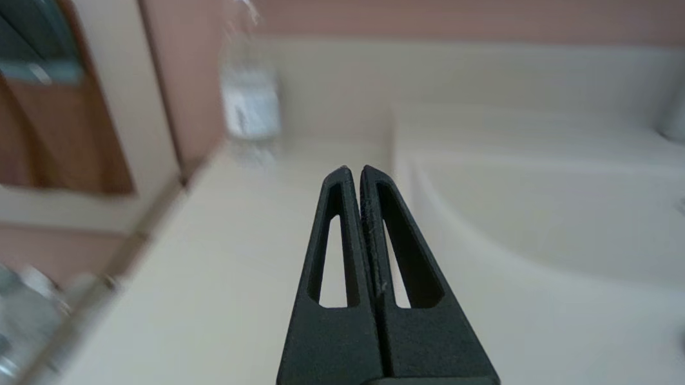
Which is the more faraway one, pixel (55, 183) or the basin at (550, 232)?
pixel (55, 183)

Which is the more faraway one, the counter at (216, 297) or pixel (569, 297)?
pixel (569, 297)

Which is the more faraway one, pixel (201, 103) or pixel (478, 285)?
pixel (201, 103)

Estimate depth: pixel (149, 6). (Unit: mm) No need to be exact. Spell it out.
four hundred ninety-seven millimetres

Pixel (415, 42) is how far from the camera? (Unit: mm) No need to be exact. Spell it out.
four hundred ninety millimetres

How far away from the viewer does pixel (264, 140) sit? (Unit: mm) No need to be exact. Spell it out.
five hundred ten millimetres

